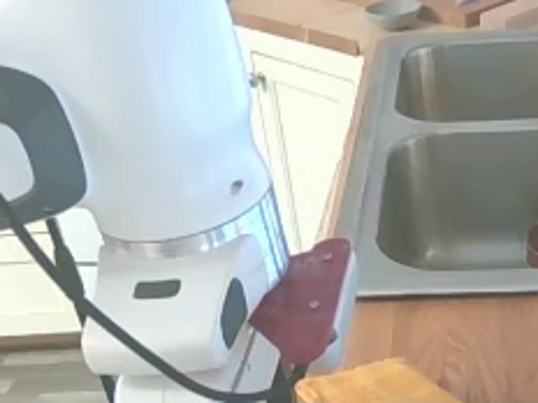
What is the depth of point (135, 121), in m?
0.381
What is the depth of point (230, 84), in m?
0.397
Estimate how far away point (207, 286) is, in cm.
40.7
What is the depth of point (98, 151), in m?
0.393
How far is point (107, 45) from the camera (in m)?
0.366
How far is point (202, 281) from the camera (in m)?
0.409
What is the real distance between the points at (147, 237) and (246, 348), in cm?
8.8
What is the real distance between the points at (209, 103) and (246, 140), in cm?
3.4
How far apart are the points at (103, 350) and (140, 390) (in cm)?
2.4
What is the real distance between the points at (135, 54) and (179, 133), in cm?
3.7
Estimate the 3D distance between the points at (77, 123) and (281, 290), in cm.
18.5
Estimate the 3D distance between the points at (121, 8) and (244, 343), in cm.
18.6
